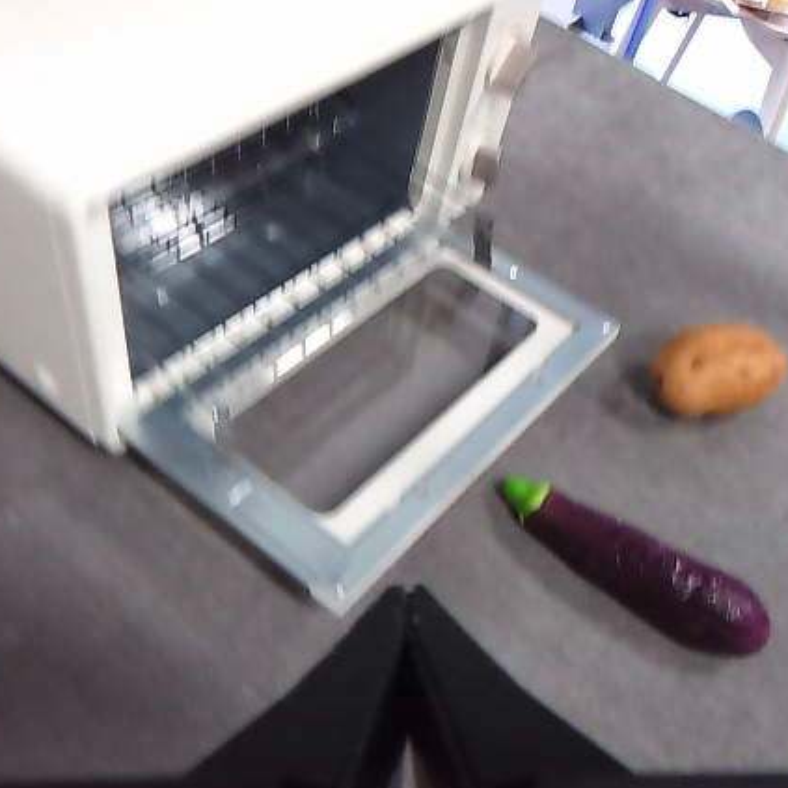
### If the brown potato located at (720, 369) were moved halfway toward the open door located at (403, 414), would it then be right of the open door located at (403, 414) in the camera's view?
yes

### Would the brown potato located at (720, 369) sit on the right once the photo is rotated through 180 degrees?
no

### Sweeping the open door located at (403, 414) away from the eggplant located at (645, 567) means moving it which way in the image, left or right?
left

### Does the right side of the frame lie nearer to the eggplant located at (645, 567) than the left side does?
yes

